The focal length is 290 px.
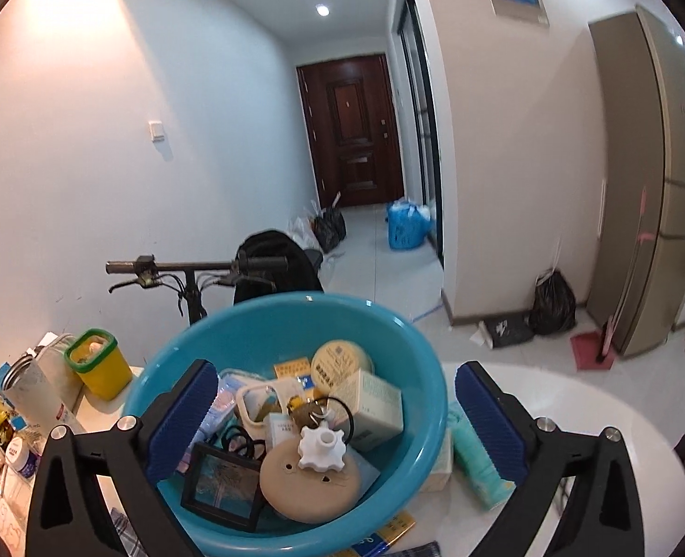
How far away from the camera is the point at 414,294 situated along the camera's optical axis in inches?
74.56

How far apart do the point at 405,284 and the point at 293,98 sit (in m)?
2.604

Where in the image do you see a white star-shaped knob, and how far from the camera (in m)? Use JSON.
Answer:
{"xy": [319, 448], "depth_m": 0.192}

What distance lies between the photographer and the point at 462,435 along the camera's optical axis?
0.749ft

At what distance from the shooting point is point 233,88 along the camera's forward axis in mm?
1574

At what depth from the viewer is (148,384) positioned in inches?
10.59

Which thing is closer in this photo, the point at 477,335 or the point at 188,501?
the point at 188,501

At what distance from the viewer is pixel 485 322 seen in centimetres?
144.1

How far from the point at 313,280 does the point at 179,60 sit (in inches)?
54.14

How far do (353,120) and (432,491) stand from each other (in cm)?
393.1

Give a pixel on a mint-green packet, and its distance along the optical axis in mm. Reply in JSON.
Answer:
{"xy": [475, 467], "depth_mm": 199}

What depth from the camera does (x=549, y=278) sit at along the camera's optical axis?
4.103ft

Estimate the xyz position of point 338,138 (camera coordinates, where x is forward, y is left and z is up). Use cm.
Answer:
(354.2, 4.4, 188.5)

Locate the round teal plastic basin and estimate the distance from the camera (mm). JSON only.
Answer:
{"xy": [422, 403], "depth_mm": 226}

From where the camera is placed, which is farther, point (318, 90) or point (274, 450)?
point (318, 90)

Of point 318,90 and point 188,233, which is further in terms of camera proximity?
point 318,90

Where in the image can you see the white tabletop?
(568, 401)

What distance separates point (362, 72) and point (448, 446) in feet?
13.187

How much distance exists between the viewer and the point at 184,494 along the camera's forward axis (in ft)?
0.535

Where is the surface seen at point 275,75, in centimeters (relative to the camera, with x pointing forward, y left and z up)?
(234.8, 67.0, 210.1)

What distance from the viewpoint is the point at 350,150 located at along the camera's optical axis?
3607 mm
